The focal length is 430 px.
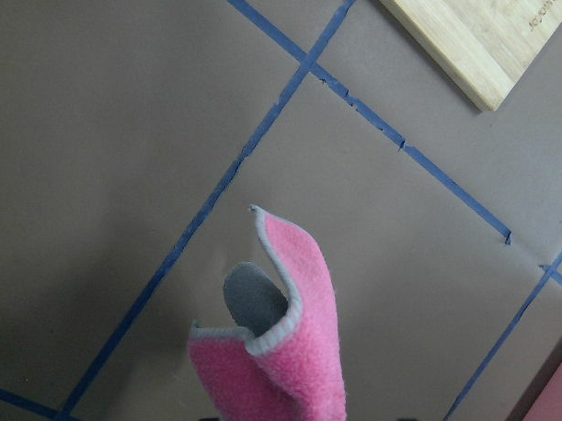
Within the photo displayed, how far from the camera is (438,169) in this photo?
44.6cm

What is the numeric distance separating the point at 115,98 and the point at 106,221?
104 millimetres

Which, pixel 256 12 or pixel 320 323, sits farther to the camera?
pixel 256 12

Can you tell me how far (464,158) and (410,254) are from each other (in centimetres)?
11.5

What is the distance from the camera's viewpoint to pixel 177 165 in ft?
1.220

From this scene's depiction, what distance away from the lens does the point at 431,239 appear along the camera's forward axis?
462 mm

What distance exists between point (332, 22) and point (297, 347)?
1.010 ft

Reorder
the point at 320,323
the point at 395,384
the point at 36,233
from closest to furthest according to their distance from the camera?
the point at 320,323, the point at 36,233, the point at 395,384

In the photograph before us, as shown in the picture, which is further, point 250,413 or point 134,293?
point 134,293

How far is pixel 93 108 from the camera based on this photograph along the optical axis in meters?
0.344

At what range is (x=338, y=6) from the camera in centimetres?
38.1

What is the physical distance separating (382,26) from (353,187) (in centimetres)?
15.2

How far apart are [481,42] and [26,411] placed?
542 mm

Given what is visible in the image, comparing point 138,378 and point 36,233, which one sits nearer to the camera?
point 36,233

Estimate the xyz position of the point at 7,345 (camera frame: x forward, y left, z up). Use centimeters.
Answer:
(36.4, 23.4, -11.6)

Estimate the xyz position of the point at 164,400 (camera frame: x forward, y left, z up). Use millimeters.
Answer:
(414, 113, -184)

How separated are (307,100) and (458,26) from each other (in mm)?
161

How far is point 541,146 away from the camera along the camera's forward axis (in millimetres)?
476

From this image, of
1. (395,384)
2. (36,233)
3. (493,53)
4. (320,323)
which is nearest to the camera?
(320,323)

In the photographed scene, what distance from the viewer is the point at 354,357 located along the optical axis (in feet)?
1.533

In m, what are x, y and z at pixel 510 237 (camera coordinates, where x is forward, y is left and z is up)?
(0.491, -0.262, -0.031)

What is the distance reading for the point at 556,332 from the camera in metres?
0.547

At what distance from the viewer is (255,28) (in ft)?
1.199
